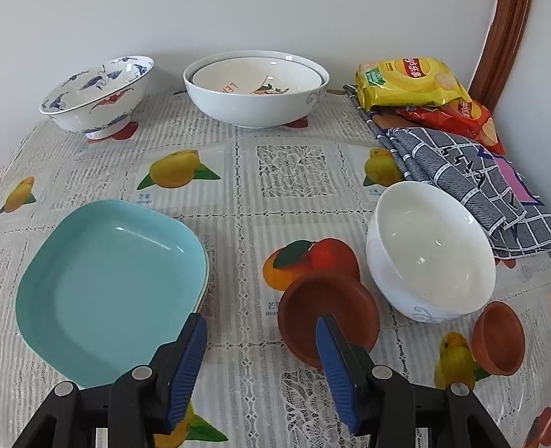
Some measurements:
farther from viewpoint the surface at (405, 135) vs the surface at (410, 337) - the surface at (405, 135)
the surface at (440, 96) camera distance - 13.2 inches
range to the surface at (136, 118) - 14.4 inches
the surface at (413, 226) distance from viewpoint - 9.2 inches
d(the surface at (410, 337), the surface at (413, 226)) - 3.9 inches
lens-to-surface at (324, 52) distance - 16.8 inches
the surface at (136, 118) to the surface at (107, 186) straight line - 6.2 inches
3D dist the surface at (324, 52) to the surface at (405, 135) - 9.8 inches
